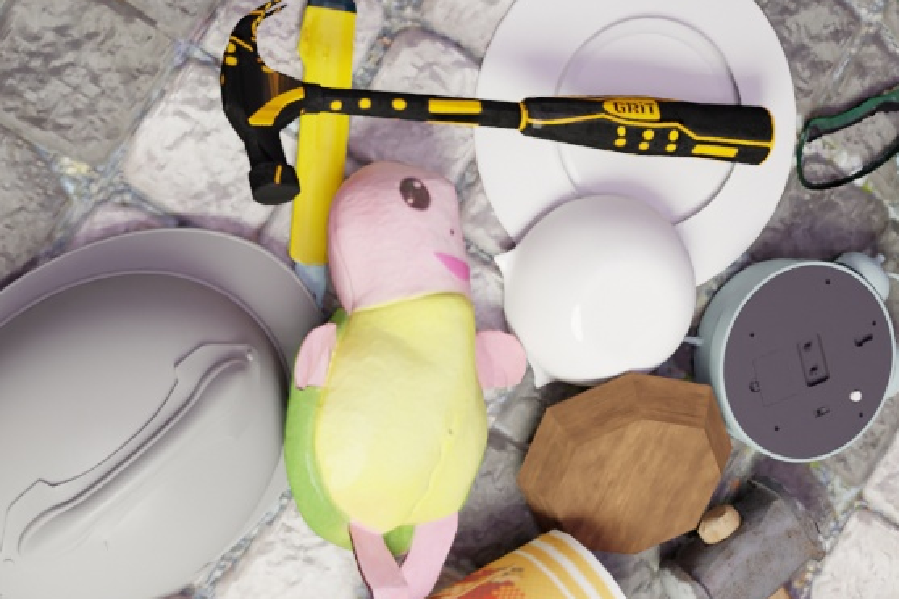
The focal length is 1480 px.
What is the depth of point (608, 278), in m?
0.817
